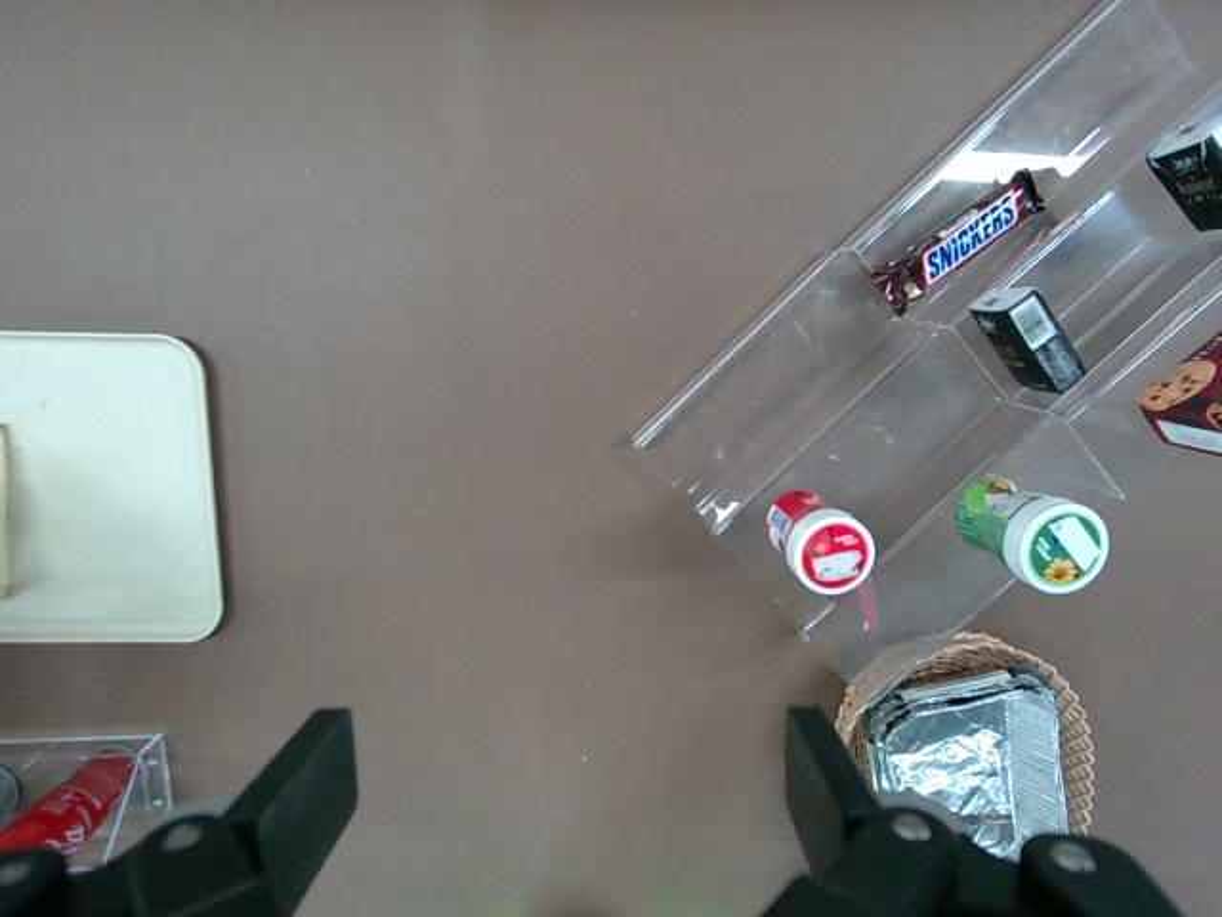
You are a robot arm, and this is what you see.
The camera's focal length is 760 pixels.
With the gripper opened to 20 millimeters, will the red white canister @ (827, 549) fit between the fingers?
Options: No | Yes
No
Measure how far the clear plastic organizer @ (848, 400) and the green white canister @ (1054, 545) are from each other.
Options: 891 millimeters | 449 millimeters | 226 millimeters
226 millimeters
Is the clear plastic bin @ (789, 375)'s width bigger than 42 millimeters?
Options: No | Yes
Yes
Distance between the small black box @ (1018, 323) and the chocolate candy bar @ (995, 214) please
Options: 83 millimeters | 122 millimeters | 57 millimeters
122 millimeters
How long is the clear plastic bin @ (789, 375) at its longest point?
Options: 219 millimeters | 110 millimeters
219 millimeters
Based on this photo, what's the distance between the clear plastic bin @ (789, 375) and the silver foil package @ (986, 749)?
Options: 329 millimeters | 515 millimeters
329 millimeters
